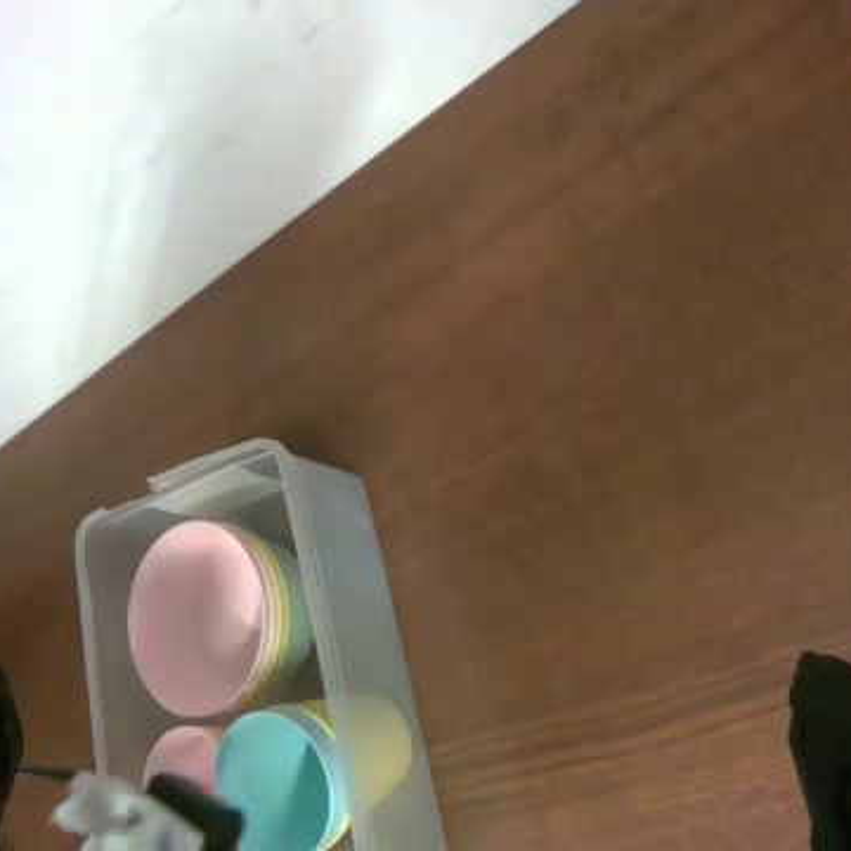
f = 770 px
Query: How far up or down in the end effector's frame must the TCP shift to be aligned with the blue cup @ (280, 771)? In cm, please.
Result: Move 25.9 cm down.
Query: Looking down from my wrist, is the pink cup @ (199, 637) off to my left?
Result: yes
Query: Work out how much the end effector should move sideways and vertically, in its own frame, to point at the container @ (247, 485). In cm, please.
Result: It's 9.2 cm left and 17.0 cm down.
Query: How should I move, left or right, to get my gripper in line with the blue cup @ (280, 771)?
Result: It's left for the blue cup @ (280, 771).
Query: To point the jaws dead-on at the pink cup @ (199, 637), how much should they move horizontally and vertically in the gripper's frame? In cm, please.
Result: You'd move 12.2 cm left and 26.0 cm down.
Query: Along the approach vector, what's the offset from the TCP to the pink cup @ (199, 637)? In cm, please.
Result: 32.0 cm.
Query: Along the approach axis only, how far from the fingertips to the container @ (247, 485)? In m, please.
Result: That'd be 0.359 m.
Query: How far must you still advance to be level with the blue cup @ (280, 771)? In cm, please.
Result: 21.4 cm ahead.
